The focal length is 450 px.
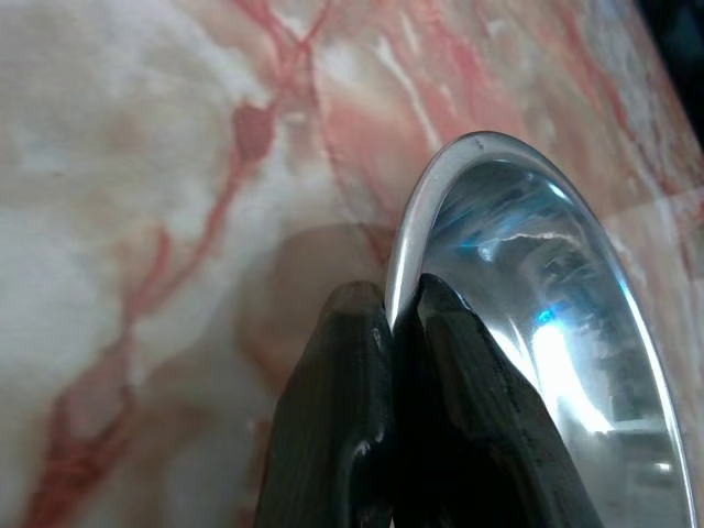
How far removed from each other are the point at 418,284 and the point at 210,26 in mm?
103

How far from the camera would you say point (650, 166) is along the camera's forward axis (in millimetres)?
433

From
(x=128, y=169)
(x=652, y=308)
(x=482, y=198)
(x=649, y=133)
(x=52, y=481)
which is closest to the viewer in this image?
(x=52, y=481)

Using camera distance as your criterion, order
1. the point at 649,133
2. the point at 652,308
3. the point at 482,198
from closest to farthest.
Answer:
the point at 482,198 → the point at 652,308 → the point at 649,133

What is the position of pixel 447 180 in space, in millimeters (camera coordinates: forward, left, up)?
(120, -25, 23)

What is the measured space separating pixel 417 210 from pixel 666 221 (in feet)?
1.36

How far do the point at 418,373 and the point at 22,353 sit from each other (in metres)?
0.07

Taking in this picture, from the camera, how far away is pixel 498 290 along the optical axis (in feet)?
0.57

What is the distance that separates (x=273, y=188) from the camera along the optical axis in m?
0.13

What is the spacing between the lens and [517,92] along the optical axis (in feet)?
0.88

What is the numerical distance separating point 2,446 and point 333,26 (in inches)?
6.52

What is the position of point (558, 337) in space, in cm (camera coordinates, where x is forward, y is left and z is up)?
(18.9, -8.8, -3.1)

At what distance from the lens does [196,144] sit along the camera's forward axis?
0.391ft

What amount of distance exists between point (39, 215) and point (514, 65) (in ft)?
0.90

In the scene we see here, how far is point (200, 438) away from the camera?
99 millimetres

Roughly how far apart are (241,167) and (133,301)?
0.05 meters

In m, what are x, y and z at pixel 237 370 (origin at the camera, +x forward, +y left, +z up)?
(0.109, 0.029, -0.026)

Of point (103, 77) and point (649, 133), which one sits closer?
point (103, 77)

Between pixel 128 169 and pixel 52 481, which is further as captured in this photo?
pixel 128 169

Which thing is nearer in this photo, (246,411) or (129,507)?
(129,507)

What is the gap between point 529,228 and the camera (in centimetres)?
16.9

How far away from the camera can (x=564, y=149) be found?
11.50 inches

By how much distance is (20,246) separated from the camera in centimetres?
8.8
